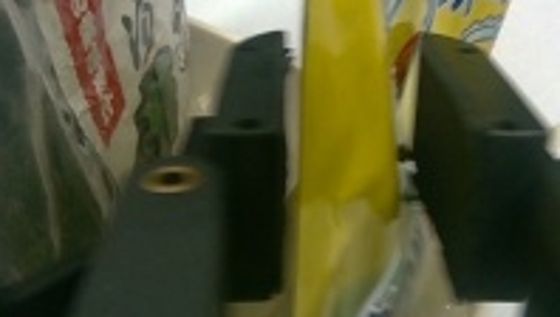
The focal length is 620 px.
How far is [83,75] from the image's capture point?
105 millimetres

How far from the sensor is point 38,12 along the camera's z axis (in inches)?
3.53

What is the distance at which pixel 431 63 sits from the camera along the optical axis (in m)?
0.097

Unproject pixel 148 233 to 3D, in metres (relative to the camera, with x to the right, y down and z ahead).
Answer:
(-0.014, 0.008, 0.068)

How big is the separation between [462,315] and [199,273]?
166mm

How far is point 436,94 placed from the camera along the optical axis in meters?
0.094

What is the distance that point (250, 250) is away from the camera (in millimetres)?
89

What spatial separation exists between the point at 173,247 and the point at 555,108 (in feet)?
0.816

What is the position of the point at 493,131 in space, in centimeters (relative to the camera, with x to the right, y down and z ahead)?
(2.8, -0.4, 7.8)

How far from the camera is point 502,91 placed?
0.291 ft

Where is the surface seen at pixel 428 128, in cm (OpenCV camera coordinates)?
(2.4, -0.5, 9.8)

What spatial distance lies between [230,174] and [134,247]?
0.072 ft

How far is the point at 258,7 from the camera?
0.345 m

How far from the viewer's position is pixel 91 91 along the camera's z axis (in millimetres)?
109

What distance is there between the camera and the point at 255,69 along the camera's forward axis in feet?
0.339
